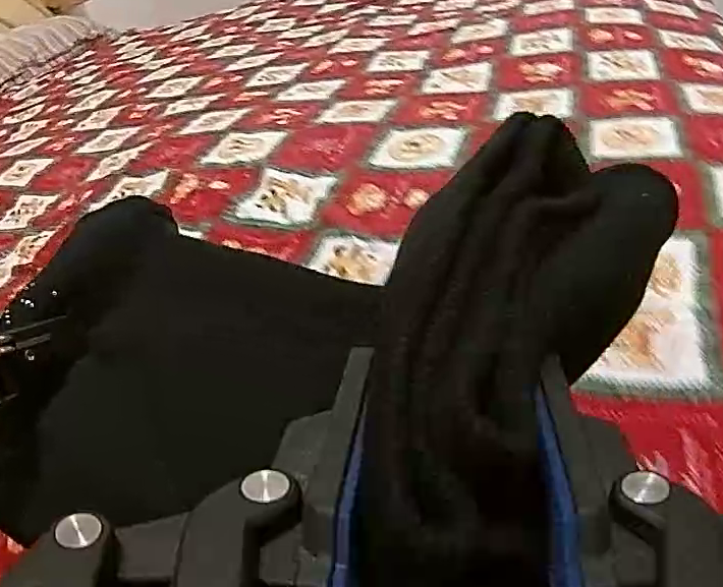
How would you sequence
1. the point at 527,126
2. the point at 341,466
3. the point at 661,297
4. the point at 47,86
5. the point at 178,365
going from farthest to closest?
the point at 47,86
the point at 661,297
the point at 178,365
the point at 527,126
the point at 341,466

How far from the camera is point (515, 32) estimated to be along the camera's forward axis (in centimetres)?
78.4

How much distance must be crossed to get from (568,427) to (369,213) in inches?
15.93

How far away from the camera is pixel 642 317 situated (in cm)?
32.4

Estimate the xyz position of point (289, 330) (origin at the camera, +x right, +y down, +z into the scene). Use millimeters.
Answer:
(-26, 13, 222)

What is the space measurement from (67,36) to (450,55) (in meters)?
1.297

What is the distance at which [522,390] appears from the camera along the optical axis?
4.50 inches

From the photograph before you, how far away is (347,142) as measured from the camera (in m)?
0.596

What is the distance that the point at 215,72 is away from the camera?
3.184 ft

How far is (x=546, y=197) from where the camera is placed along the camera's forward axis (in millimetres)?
142

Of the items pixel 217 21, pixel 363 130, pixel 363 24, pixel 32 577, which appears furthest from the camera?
pixel 217 21

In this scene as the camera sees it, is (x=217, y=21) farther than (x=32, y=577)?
Yes

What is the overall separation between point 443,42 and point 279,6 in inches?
27.87

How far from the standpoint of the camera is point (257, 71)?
0.925 meters

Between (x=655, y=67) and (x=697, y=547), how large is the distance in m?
0.675

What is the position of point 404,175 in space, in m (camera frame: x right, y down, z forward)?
(0.037, -0.101, 0.528)

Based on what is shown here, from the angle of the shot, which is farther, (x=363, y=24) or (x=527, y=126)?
(x=363, y=24)

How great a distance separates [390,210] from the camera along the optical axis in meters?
0.488

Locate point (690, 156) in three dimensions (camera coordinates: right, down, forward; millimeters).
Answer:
(265, -107, 447)

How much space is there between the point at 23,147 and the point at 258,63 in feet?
1.359

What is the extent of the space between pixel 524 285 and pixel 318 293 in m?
0.118

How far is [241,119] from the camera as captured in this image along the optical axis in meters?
0.722
